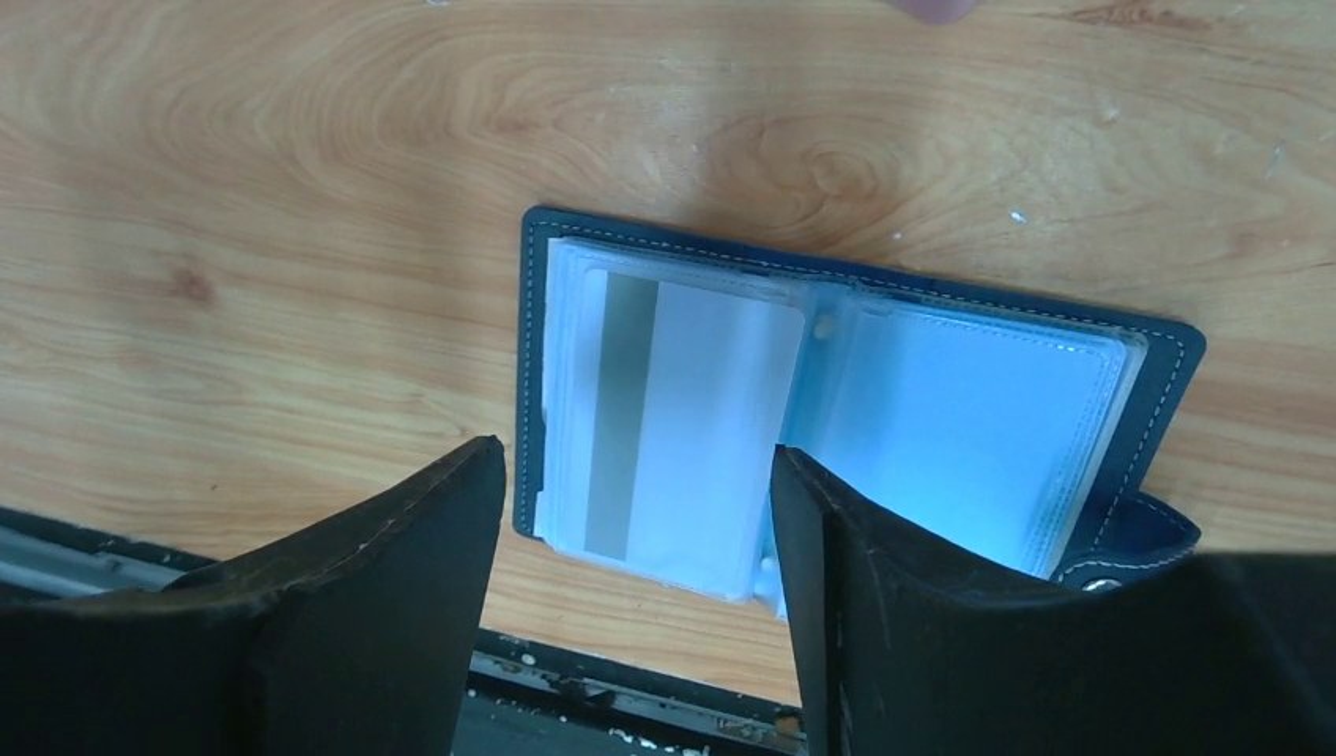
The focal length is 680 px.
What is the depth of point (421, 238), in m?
0.186
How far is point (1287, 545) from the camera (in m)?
0.158
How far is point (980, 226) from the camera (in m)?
0.149
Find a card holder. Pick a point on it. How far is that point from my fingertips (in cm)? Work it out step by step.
Where the fingertips would meet: at (634, 456), depth ~ 14.9 cm
Card holder: at (980, 400), depth ~ 15.4 cm
Forward = object depth - fingertip depth = 15.4 - 14.9 = 0.5 cm
Right of the fingertips ~ 7.9 cm
Down from the fingertips ~ -1.2 cm
Total distance = sqrt(forward**2 + right**2 + down**2) = sqrt(0.5**2 + 7.9**2 + (-1.2)**2) = 8.0 cm
